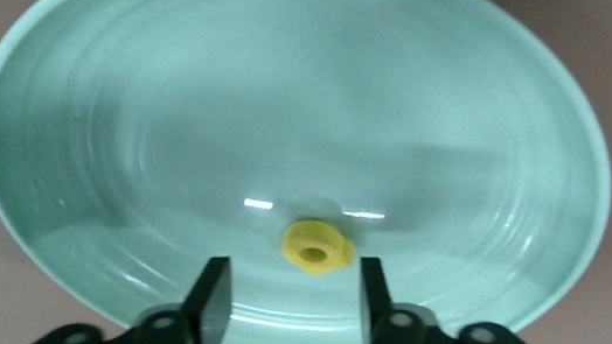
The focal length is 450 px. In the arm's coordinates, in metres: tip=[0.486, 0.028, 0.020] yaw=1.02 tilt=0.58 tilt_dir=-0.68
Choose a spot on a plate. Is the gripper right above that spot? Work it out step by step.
Plate: at (296, 58)
Where the gripper would land: (298, 246)
Error right in the picture ≈ 0.002 m
Error up in the picture ≈ 0.080 m
Picture right, in the arm's axes = (cos(yaw), sin(yaw)) = (cos(1.02), sin(1.02)) = (0.523, 0.852)
Picture up, in the arm's axes = (-sin(yaw), cos(yaw)) = (-0.852, 0.523)
Move = error right × picture right + error up × picture up = 0.002 × (0.523, 0.852) + 0.080 × (-0.852, 0.523) = (-0.067, 0.044) m
New position = tip + move = (0.486, 0.028) + (-0.067, 0.044) = (0.419, 0.072) m
Length of the move = √((-0.067)² + 0.044²) = 0.080 m
Lined up (within 0.02 m)? 0.080 ≥ 0.02, so no
